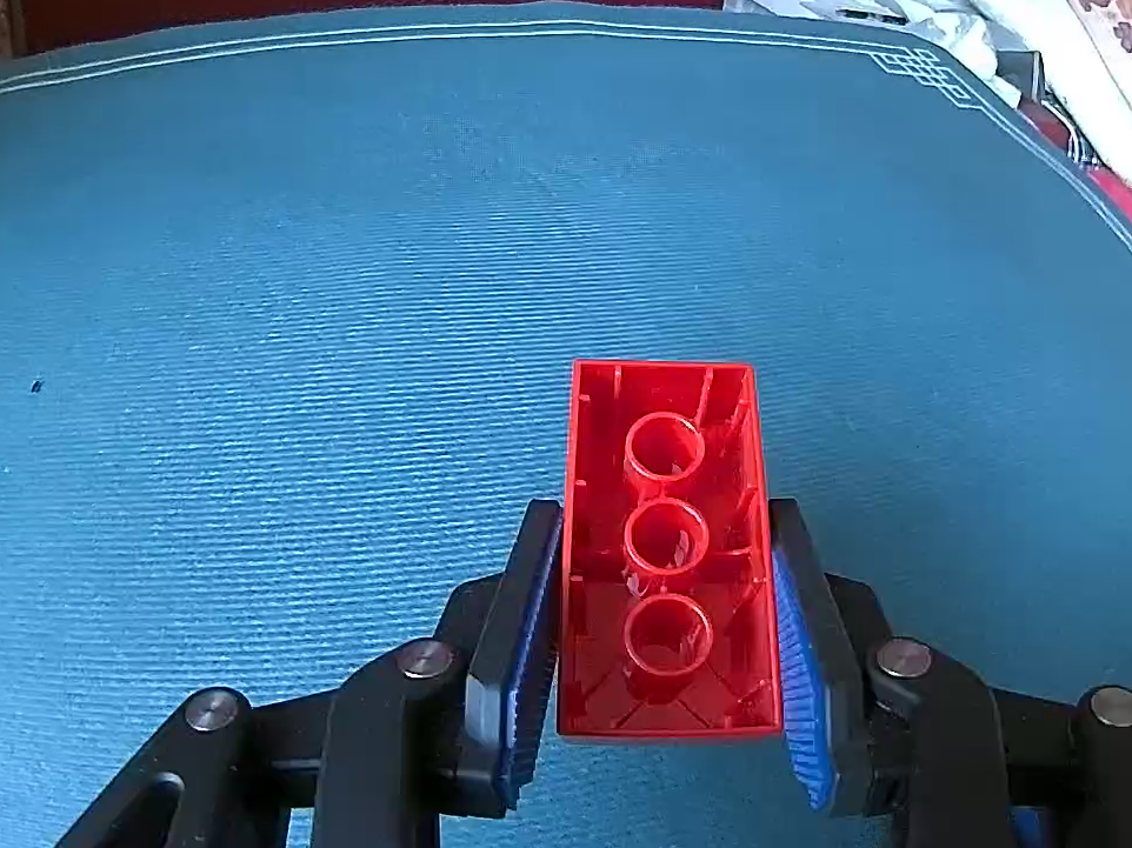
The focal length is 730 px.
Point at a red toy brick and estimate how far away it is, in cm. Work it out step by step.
Pixel: (670, 632)
Edges: (563, 550), (768, 550)
Size in the image = 768 - 563 = 205 px
Real size: about 3.2 cm
Depth = focal length * real size / size in the image = 730 * 3.2 / 205 = 11.4 cm
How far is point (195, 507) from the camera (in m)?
0.16
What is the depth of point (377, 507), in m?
0.17
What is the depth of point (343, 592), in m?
0.15
